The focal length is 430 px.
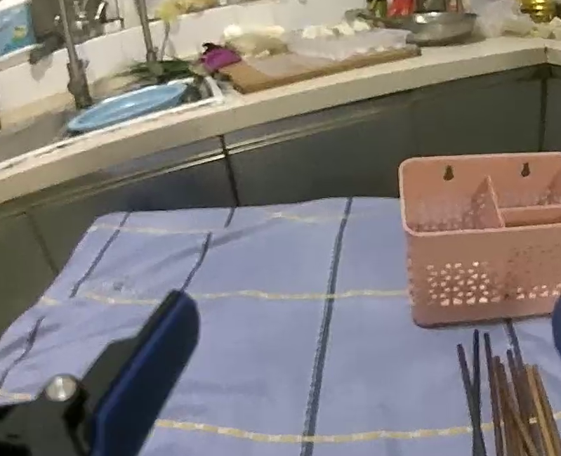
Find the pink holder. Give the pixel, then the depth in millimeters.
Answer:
[497, 239], 293 millimeters

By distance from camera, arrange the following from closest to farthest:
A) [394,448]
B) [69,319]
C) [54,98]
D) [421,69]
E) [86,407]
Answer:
[86,407], [394,448], [69,319], [421,69], [54,98]

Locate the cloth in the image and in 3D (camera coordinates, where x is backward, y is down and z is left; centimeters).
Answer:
(297,334), at (-38.3, 9.5, -1.3)

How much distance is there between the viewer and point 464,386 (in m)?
0.299

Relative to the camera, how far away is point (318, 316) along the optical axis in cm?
39.7

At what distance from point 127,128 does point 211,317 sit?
42.4 cm

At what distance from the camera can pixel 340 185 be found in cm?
80.3

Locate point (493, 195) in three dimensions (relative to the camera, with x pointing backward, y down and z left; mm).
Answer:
(-340, -26, -182)

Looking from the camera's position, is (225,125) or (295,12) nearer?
(225,125)

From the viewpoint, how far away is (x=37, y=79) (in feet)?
3.347

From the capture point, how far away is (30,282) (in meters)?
0.728

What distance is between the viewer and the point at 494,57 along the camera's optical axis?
778mm

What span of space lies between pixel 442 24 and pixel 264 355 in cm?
88.8

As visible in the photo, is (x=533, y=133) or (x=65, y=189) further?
(x=533, y=133)

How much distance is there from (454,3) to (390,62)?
45.8 cm

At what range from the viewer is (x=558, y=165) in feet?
1.104

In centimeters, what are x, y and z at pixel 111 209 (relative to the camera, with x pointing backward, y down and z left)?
(-71.5, -2.5, 29.6)

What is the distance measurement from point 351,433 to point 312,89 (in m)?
0.578

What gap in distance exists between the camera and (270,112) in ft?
2.348
